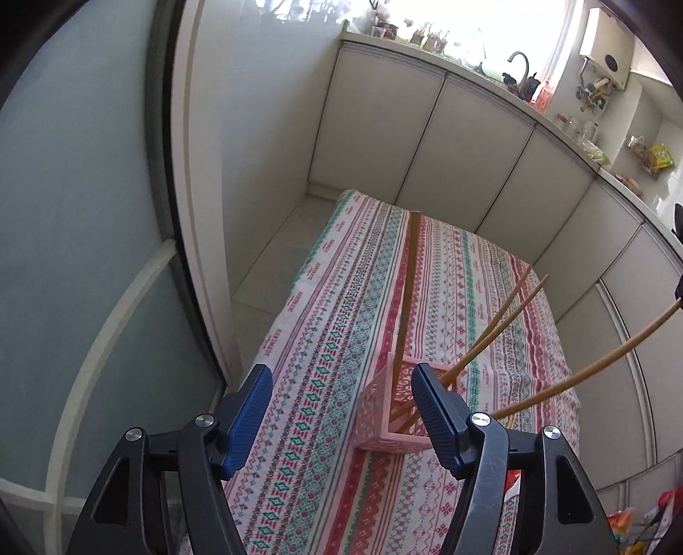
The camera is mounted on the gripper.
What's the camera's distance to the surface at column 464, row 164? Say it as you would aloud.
Eighty-nine centimetres.

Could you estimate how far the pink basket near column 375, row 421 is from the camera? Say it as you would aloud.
Twenty centimetres.

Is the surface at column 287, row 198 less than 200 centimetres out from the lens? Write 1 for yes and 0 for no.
1

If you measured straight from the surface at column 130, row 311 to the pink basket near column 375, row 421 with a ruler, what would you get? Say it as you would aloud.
Twenty-three centimetres.

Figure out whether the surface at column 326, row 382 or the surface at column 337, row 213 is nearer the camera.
The surface at column 326, row 382.

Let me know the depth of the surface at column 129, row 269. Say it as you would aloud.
Sixteen centimetres.

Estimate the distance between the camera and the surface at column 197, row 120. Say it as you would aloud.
Sixteen centimetres.

